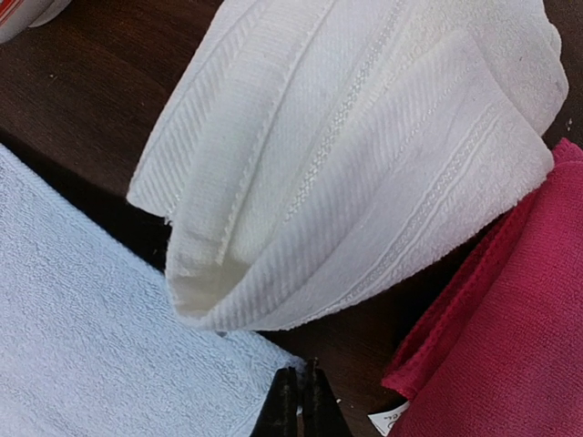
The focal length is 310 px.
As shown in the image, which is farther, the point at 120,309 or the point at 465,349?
the point at 120,309

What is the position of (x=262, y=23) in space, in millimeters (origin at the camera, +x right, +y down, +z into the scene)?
(-9, -50, 69)

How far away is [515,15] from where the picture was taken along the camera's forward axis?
0.234ft

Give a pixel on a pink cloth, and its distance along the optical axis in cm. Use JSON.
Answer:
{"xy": [510, 301], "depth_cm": 8.4}

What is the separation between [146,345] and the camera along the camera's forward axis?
118mm

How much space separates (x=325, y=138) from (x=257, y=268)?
3.4 cm

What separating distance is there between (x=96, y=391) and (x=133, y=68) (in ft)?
0.515

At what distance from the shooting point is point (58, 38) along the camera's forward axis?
0.101 m

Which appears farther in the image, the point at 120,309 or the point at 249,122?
the point at 120,309

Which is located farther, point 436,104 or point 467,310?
point 467,310

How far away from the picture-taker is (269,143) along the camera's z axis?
74 mm

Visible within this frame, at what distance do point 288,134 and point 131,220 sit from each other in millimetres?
80

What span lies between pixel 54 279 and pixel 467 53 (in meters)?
0.184

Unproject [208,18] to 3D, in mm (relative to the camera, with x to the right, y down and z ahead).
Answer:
(-36, -81, 105)

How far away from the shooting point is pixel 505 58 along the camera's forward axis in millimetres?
73

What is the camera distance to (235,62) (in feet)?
0.234

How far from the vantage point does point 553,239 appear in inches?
3.14

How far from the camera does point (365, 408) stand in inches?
5.10

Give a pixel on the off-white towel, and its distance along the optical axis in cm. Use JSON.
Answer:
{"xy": [364, 155], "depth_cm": 7.2}
